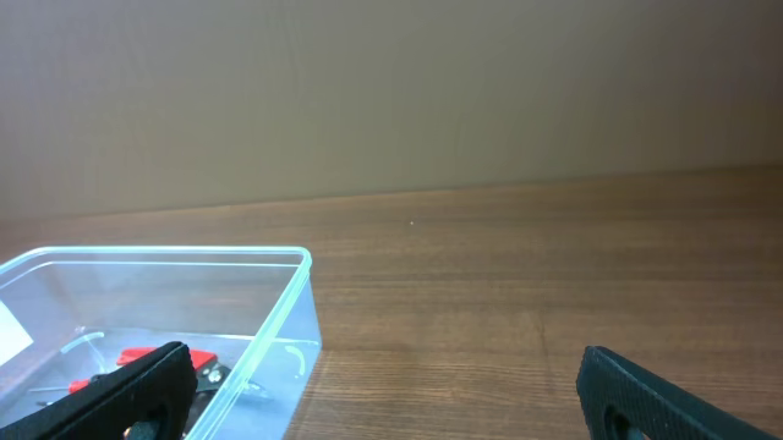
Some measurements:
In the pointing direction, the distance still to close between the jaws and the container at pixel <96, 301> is 0.260 meters.
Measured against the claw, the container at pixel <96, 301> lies left.
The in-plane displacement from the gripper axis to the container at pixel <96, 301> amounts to 0.303 meters left and 0.175 meters down.
